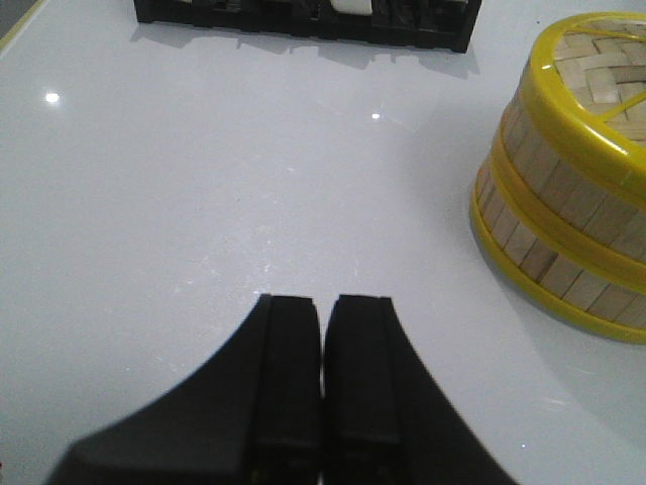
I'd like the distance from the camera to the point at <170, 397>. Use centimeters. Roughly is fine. It's 7 cm away.
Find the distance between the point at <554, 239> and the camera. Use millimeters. Depth: 338 mm.
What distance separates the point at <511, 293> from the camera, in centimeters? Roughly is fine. About 38 cm.
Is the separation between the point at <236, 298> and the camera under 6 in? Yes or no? No.
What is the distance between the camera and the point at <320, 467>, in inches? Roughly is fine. It's roughly 3 in from the lens.
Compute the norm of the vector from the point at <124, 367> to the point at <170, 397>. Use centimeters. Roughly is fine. Roughly 27 cm in a straight line.
